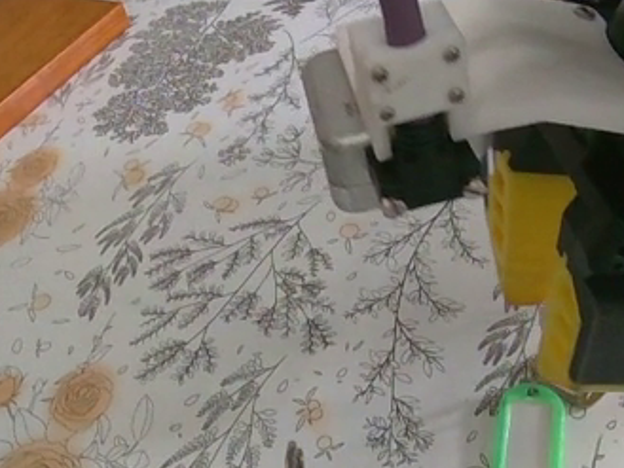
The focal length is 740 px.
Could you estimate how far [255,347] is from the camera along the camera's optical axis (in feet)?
0.994

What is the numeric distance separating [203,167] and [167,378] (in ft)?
0.437

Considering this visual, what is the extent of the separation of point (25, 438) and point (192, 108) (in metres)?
0.217

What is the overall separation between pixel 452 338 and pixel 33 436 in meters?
0.172

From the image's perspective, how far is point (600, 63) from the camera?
0.171 m

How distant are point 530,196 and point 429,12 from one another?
0.086m

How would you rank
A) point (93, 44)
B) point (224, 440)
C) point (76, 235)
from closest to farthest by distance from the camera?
point (224, 440) → point (76, 235) → point (93, 44)

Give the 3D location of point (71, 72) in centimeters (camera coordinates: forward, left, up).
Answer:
(48.3, 15.8, 10.5)

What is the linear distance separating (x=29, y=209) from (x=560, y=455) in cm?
29.2

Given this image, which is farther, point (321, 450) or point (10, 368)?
point (10, 368)

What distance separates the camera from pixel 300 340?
0.302 metres

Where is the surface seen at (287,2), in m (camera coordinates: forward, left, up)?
(0.505, 0.017, 0.155)

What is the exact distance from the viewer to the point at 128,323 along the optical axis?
1.064ft

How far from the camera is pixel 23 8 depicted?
53.1 centimetres

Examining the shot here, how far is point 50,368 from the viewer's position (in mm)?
313

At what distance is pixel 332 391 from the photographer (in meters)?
0.283

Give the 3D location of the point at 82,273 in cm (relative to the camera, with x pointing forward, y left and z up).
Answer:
(35.2, 11.1, -1.9)

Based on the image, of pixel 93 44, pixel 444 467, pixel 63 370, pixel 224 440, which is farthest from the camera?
pixel 93 44

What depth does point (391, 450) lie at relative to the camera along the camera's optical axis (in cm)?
26.1

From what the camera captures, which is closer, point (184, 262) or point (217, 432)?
point (217, 432)

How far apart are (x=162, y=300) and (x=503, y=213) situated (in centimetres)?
16.1

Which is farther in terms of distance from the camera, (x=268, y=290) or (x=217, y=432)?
(x=268, y=290)

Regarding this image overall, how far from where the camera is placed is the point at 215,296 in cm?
32.7
